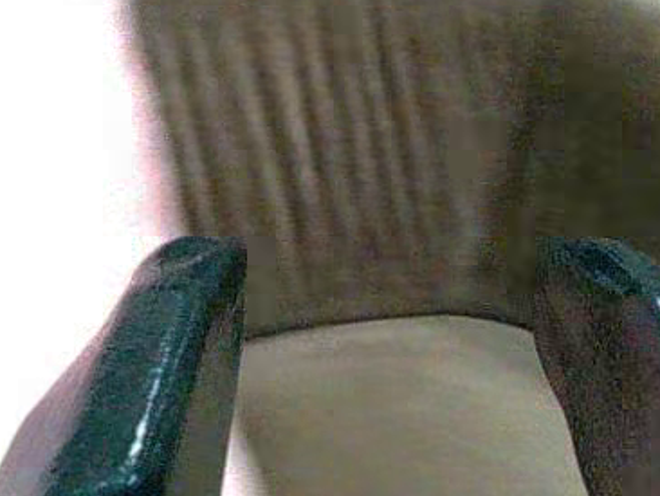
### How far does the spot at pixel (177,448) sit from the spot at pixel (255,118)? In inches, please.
Roughly 22.1 inches in a straight line.

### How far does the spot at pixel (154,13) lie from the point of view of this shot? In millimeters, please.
Approximately 587 millimeters.

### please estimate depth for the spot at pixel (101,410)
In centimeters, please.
The camera is 6.3 centimeters from the spot at pixel (101,410).

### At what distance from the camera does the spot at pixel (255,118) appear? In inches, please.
Close to 24.0 inches.

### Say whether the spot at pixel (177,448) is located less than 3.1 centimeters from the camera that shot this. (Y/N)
N.

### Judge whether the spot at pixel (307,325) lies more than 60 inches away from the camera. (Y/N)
N.

